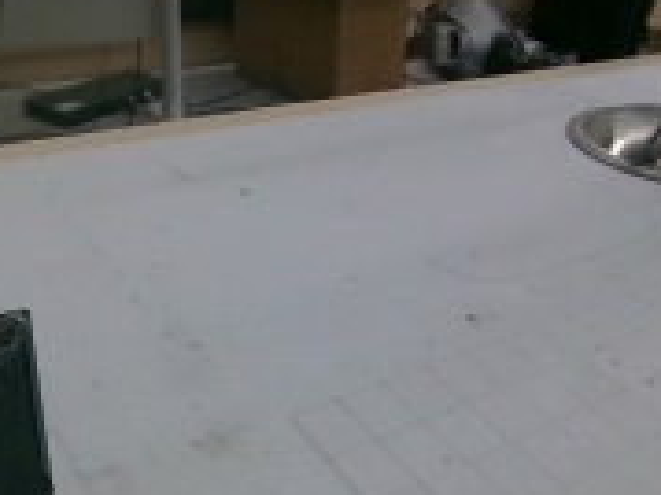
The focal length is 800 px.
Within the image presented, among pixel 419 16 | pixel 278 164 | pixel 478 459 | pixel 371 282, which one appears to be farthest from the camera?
pixel 419 16

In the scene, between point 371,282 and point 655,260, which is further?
point 655,260

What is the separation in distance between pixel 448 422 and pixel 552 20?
293.4 cm

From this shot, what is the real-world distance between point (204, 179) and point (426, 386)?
20.2cm

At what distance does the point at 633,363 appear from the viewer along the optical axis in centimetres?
31.2

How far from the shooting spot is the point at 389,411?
0.906 ft

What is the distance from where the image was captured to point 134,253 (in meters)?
0.36

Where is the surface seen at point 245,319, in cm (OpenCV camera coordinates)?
(-3.4, 2.9, 32.1)

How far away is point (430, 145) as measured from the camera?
50.8cm

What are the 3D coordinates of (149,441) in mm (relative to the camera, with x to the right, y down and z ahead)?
(-58, 63, 255)

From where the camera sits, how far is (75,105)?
88.02 inches

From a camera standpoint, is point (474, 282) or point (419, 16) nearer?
point (474, 282)

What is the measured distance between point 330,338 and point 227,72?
7.786 ft

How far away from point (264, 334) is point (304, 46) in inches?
81.24

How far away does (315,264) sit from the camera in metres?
0.36

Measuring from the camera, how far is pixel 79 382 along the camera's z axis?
28.0 centimetres

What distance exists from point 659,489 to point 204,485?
0.472 ft

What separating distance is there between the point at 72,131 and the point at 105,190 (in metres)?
1.89

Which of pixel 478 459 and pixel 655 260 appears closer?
pixel 478 459

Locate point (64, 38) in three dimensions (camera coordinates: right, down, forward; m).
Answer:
(-0.630, -0.493, 1.938)

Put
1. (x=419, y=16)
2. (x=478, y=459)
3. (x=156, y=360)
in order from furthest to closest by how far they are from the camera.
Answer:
1. (x=419, y=16)
2. (x=156, y=360)
3. (x=478, y=459)

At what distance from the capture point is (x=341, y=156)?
0.48 meters

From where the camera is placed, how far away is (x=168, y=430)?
26.0cm
